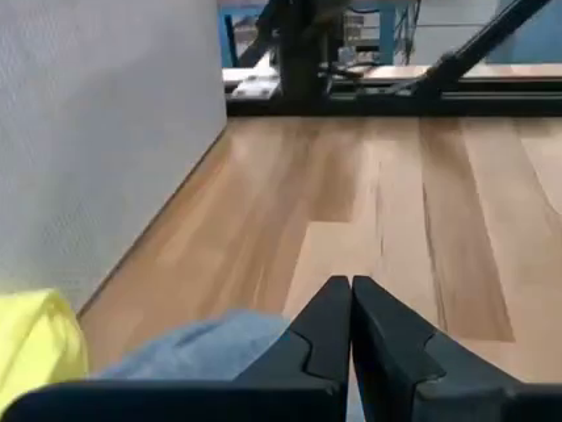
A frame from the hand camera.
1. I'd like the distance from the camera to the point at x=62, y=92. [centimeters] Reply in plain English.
The camera is separated from the point at x=62, y=92 by 25.5 cm.
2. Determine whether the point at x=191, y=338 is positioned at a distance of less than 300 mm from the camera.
yes
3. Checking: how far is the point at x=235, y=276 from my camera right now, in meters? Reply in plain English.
The depth of the point at x=235, y=276 is 0.293 m.
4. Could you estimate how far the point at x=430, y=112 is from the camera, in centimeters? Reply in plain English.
From the viewpoint of this photo, the point at x=430, y=112 is 47.4 cm away.
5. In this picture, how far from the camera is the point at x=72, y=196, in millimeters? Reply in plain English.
The distance from the camera to the point at x=72, y=196 is 271 mm.
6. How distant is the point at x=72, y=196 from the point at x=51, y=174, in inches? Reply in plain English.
distance from the point at x=51, y=174 to the point at x=72, y=196 is roughly 0.9 in
